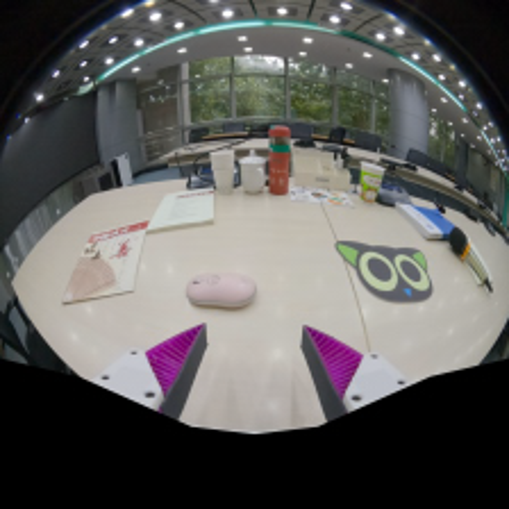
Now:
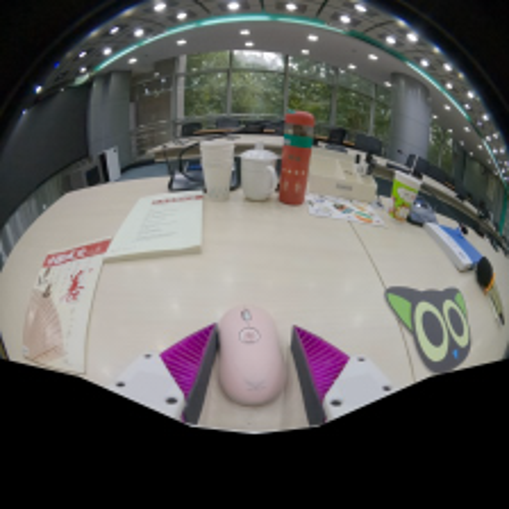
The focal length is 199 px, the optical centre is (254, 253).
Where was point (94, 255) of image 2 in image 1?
[137, 230]
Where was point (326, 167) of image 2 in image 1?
[308, 165]
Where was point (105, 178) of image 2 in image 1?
[117, 183]
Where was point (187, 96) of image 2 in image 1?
[192, 101]
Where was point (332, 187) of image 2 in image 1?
[313, 180]
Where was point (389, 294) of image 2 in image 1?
[339, 244]
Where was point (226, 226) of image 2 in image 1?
[230, 209]
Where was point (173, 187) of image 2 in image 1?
[191, 186]
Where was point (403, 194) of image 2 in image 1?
[368, 180]
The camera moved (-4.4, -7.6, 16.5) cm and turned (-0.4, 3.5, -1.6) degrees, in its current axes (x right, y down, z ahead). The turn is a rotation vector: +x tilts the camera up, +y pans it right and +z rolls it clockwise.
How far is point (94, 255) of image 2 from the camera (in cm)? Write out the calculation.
In image 1: (137, 230)
Lens distortion: too large to triangulate
Depth ~ 27.4 cm
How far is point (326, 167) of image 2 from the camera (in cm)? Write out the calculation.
In image 1: (308, 165)
Lens distortion: too large to triangulate
Depth ~ 52.7 cm
